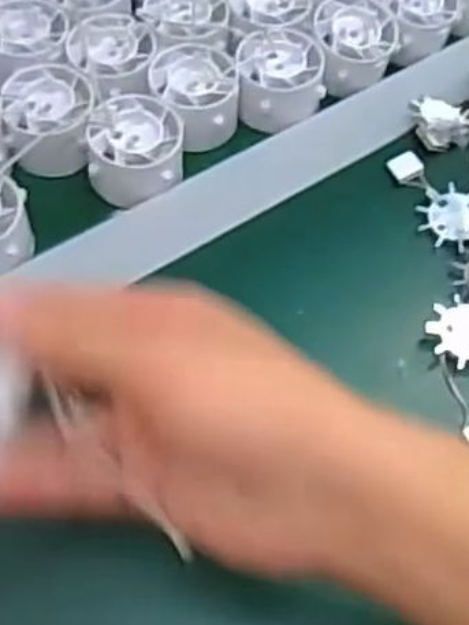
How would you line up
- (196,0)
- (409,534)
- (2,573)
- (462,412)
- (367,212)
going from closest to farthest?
(409,534), (2,573), (462,412), (367,212), (196,0)

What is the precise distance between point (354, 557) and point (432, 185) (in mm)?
241

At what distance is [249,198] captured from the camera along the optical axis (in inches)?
18.13

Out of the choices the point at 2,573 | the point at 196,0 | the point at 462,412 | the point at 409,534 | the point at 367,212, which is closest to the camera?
the point at 409,534

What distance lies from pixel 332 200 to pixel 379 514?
0.220m

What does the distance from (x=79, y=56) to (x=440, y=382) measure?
0.261 meters

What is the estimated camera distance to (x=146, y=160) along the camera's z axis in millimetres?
448

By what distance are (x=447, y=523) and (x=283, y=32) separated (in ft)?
1.036

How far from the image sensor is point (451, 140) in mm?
478

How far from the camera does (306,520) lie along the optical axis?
28.3 cm

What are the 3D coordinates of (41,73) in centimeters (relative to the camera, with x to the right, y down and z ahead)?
(-10.4, -13.0, 47.3)

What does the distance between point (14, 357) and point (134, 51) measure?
255mm

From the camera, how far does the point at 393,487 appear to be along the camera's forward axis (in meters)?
0.277

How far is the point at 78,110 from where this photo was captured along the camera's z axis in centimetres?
46.4

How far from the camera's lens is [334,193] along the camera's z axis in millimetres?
464

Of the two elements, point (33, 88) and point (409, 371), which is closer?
point (409, 371)

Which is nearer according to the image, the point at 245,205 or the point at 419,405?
the point at 419,405

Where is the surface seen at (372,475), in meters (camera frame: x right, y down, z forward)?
(0.044, 0.051, 0.276)

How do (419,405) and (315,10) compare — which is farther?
(315,10)

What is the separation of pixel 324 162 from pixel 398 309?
0.318 ft

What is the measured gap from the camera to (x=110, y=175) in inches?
17.87

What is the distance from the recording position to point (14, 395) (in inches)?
11.39

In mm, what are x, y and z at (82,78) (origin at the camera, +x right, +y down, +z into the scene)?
(-82, -127, 473)
